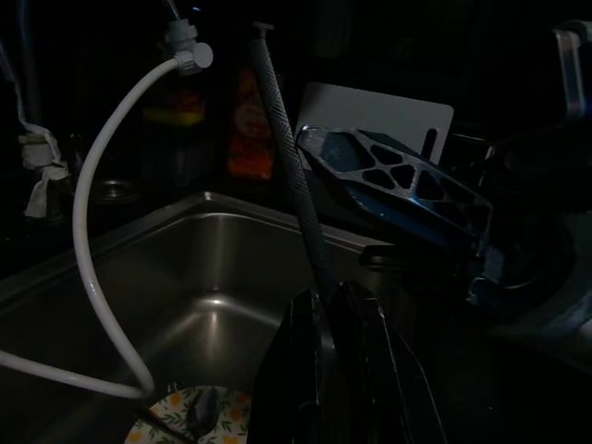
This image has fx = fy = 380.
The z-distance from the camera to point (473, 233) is 4.7 in.
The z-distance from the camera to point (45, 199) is 15.8 in.
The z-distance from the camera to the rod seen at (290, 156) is 4.0 in.
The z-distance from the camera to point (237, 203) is 25.0 in.
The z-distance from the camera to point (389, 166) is 4.3 in.
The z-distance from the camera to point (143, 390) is 13.5 in.
